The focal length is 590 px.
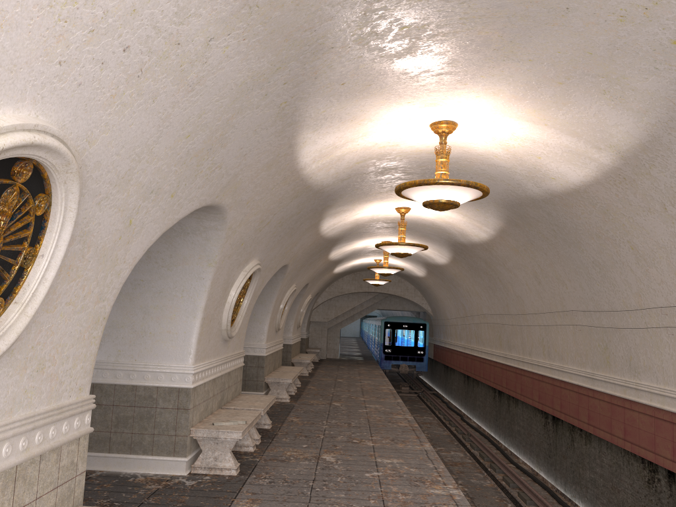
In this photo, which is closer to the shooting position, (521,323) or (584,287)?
(584,287)

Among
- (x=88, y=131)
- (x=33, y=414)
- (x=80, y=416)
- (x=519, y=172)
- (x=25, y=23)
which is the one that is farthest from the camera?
(x=519, y=172)

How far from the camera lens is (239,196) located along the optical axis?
19.0ft

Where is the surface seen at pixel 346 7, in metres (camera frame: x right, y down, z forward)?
(0.05, -1.53, 3.65)

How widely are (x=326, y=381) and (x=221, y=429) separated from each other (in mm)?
10541

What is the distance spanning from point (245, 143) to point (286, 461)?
4469 millimetres

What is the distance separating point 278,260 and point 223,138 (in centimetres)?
591

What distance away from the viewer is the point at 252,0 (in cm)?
311

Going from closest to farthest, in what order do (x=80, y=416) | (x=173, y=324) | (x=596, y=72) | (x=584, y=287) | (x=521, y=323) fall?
(x=80, y=416), (x=596, y=72), (x=173, y=324), (x=584, y=287), (x=521, y=323)

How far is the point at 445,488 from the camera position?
6627 mm

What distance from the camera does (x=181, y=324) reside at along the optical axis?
22.4 ft

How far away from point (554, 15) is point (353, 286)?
21.6 metres

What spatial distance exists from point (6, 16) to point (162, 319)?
511 cm

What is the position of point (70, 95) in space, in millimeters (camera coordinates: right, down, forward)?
(-1203, -711, 2632)

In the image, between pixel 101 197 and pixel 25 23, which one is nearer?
pixel 25 23

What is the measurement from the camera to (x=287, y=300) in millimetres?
14780

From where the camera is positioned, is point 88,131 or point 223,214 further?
point 223,214

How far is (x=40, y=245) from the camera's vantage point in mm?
3000

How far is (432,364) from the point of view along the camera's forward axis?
26.6m

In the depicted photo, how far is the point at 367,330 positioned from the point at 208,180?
41395 millimetres

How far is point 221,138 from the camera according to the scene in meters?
4.36

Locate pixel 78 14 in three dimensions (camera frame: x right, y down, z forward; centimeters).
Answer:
(-103, -96, 234)

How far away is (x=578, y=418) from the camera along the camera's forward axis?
952 cm
